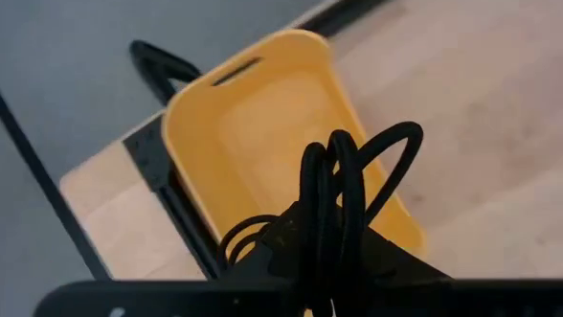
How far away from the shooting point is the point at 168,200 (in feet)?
1.066

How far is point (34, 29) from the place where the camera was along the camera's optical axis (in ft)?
3.723

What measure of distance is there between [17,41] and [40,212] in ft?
2.069

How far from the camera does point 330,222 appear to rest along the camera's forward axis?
0.079 m

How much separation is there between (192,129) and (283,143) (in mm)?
86

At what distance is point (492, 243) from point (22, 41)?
1.514 m

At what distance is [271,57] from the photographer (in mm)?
254

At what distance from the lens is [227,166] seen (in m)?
0.307

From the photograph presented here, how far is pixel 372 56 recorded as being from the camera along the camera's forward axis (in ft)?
0.932

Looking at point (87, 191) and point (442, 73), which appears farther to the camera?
point (87, 191)

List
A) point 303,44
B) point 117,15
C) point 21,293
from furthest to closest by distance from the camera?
point 21,293, point 117,15, point 303,44

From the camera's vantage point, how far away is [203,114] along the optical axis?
0.286m

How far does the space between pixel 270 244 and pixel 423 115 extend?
0.840 feet

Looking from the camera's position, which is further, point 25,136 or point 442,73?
point 25,136

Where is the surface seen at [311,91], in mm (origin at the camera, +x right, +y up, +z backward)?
(29, 64, -295)

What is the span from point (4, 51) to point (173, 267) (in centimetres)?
131.3

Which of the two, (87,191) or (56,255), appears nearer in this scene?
(87,191)

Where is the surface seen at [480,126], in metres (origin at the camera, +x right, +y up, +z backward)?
(0.179, 0.029, -0.272)

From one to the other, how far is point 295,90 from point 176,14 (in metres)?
0.868

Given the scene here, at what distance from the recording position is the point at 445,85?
274 millimetres

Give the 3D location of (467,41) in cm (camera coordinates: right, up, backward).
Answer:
(16.4, 10.3, -26.7)

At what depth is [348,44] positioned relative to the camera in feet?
0.942

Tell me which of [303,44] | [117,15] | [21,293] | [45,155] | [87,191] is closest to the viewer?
[303,44]
